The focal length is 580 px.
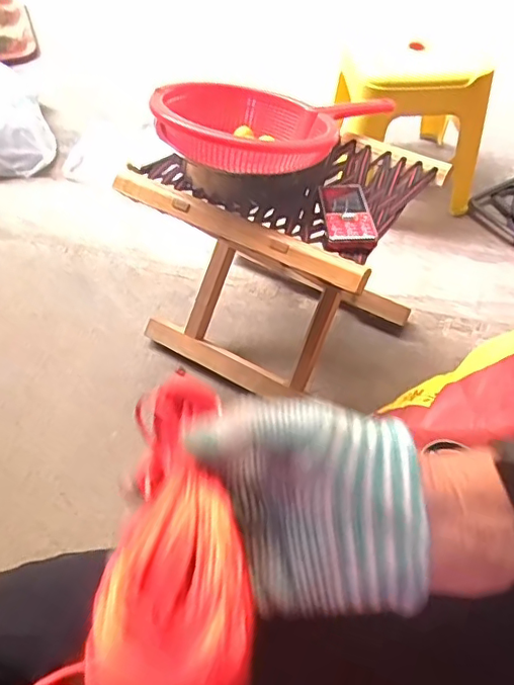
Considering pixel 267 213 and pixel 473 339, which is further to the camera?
pixel 473 339

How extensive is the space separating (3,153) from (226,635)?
1244mm

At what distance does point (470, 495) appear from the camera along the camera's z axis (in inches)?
10.26

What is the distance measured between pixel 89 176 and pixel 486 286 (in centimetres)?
84.2

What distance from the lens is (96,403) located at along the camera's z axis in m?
0.88

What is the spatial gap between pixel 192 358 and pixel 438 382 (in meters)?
0.37

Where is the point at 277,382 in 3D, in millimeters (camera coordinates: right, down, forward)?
(31, 60, 857)

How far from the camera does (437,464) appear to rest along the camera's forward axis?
0.28 metres

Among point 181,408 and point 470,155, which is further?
point 470,155

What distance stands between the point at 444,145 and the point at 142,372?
2.802 feet

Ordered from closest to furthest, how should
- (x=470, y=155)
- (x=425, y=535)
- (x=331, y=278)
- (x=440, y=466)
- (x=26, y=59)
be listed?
(x=425, y=535) → (x=440, y=466) → (x=331, y=278) → (x=470, y=155) → (x=26, y=59)

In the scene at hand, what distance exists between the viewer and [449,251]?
1101mm

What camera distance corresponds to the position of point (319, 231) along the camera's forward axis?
66.5cm

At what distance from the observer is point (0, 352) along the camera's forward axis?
0.92 metres

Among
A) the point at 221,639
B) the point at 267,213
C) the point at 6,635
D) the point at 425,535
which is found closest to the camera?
the point at 221,639

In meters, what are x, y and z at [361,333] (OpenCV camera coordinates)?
(0.171, -0.015, 0.951)

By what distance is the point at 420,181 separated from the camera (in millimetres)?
714

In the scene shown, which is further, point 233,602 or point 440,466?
point 440,466

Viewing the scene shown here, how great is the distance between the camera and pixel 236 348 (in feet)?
3.13

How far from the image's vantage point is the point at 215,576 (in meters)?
0.22

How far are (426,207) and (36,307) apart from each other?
777mm

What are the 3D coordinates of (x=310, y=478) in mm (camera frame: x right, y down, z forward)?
(23, 60, 256)

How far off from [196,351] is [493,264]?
57.3cm
